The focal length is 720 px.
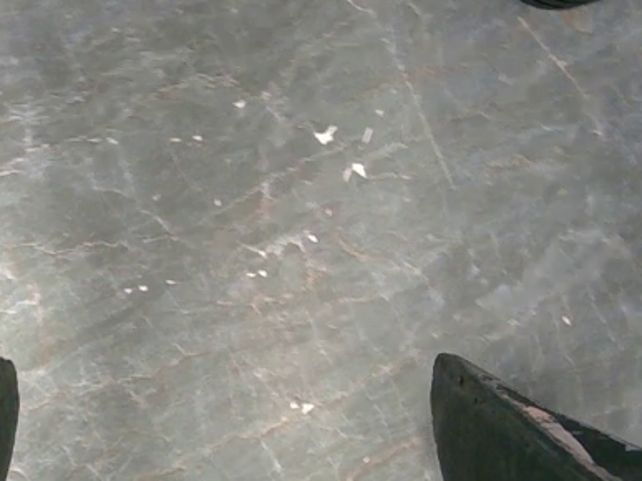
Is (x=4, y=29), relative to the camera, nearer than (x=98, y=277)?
Yes

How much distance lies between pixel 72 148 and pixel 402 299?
7.44 inches

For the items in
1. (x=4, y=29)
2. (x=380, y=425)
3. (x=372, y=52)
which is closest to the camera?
(x=4, y=29)

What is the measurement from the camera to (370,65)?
37.0 cm

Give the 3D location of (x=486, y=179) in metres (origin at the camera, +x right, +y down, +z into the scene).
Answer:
(0.087, -0.032, 0.402)

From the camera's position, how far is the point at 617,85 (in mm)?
422

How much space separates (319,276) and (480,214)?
9.7cm

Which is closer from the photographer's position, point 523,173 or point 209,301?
point 209,301

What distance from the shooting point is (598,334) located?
0.444m

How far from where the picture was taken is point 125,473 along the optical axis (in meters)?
0.355

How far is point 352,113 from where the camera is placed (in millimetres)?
370

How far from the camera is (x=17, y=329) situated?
32.6 centimetres

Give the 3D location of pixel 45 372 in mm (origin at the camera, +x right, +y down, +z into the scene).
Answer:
(-135, 64, 334)

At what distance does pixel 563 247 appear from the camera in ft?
1.398

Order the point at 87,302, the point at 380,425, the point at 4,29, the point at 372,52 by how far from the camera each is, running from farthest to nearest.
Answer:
1. the point at 380,425
2. the point at 372,52
3. the point at 87,302
4. the point at 4,29

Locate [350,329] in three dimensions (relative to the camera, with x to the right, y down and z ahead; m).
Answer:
(0.015, 0.048, 0.387)

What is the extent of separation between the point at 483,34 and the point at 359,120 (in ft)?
0.264

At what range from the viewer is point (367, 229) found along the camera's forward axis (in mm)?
383

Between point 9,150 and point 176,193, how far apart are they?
8.0cm

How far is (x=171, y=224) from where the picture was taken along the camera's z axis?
1.135 ft

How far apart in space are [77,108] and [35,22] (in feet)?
0.135

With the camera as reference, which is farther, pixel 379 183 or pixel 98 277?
pixel 379 183

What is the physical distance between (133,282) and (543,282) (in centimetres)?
23.1
